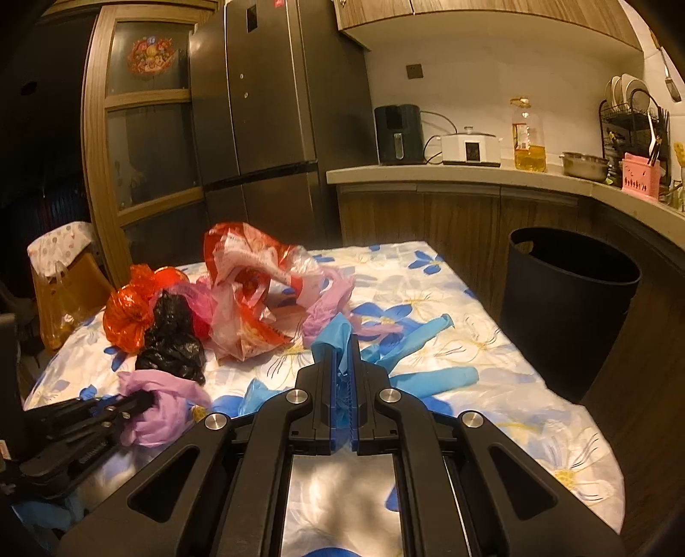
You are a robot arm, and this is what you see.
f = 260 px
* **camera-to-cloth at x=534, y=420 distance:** 5.8 in
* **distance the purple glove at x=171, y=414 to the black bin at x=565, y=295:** 15.3 in
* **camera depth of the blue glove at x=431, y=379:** 7.9 in
